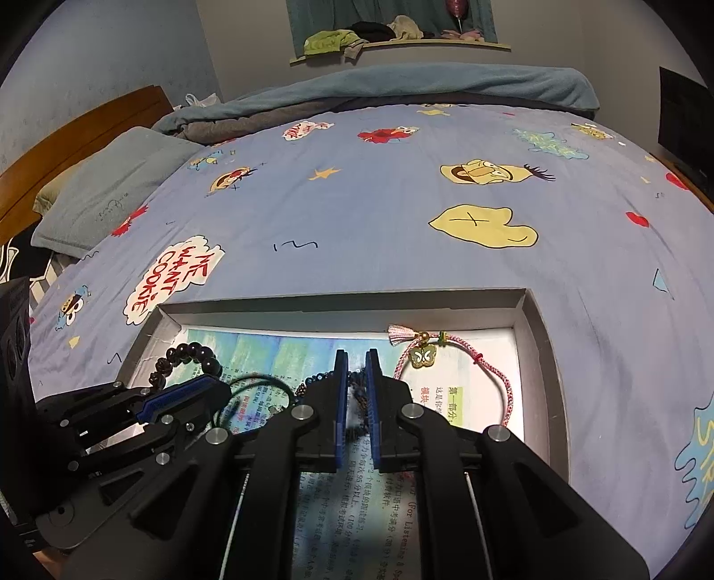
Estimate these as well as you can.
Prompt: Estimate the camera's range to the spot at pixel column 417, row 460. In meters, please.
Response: Somewhere near 0.064 meters.

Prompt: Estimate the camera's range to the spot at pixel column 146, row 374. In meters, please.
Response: Somewhere near 0.188 meters.

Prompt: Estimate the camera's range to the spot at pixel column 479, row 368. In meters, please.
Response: Somewhere near 0.138 meters.

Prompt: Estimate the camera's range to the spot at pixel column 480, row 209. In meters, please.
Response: Somewhere near 0.250 meters.

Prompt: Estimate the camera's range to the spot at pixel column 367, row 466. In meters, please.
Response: Somewhere near 0.119 meters.

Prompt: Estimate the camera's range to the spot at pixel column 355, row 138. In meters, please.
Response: Somewhere near 0.520 meters.

